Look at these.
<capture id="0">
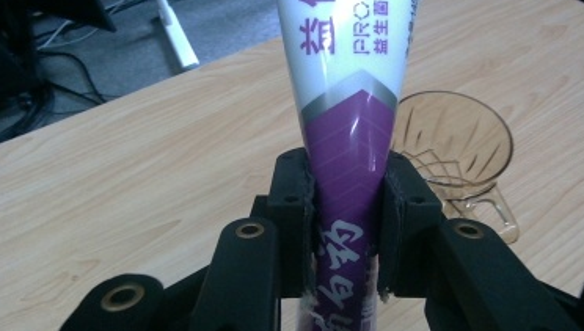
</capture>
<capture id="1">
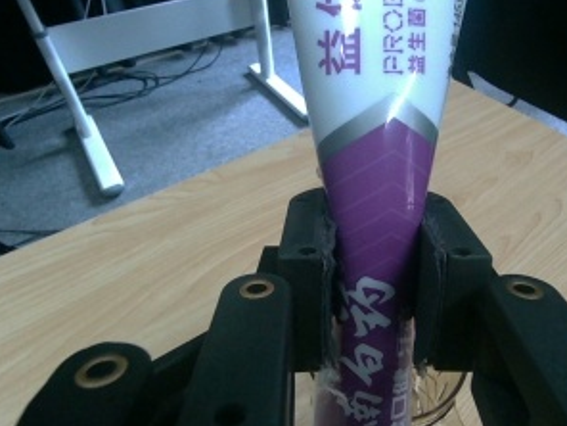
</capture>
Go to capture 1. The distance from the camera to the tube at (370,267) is 0.087 m.
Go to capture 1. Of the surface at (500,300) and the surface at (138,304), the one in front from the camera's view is the surface at (500,300).
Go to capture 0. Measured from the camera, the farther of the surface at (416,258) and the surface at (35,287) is the surface at (35,287).
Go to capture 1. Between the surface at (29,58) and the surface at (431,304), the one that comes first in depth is the surface at (431,304).
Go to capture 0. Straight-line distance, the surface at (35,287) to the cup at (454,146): 0.355 m.
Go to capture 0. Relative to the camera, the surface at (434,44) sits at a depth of 0.412 m.
